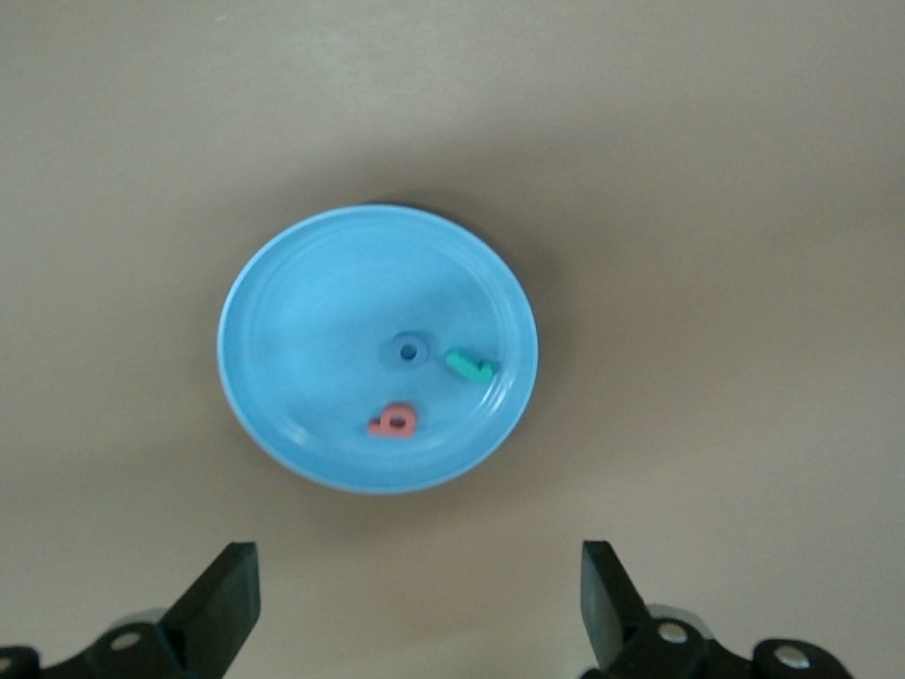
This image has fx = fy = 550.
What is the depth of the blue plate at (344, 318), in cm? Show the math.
Real size ≈ 19.5 cm
Opposite edges: (218, 349), (536, 349)
Apparent size = 536 − 218 = 318 px
Depth = focal length × real size ÷ apparent size = 550 × 19.5 ÷ 318 = 33.7 cm
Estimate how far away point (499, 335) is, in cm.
35.7
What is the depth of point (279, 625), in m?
0.450
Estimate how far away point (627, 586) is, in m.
0.123
